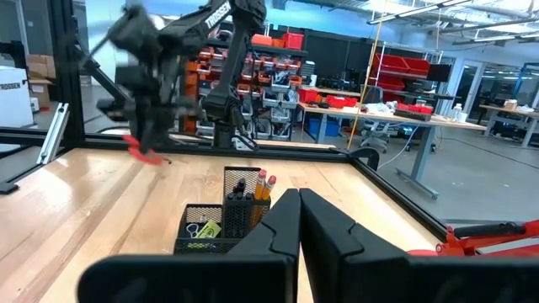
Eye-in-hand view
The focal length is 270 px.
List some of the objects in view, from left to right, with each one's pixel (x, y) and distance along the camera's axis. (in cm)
- white box: [15, 105], 229.3 cm
- cardboard box: [39, 87], 305.6 cm
- cardboard box: [40, 66], 316.7 cm
- scissors: [193, 229], 36.5 cm
- yellow sticky note: [210, 230], 36.2 cm
- black mesh desk organizer: [236, 218], 30.2 cm
- orange pencil: [260, 183], 30.6 cm
- red plastic bin: [291, 40], 207.9 cm
- red plastic bin: [306, 95], 235.9 cm
- red plastic bin: [335, 102], 235.2 cm
- red plastic bin: [351, 102], 240.7 cm
- office chair: [373, 133], 366.7 cm
- red plastic bin: [386, 82], 377.1 cm
- red plastic bin: [390, 62], 372.0 cm
- red plastic bin: [418, 66], 375.3 cm
- clear plastic bottle: [457, 109], 254.5 cm
- cardboard box: [509, 104], 420.0 cm

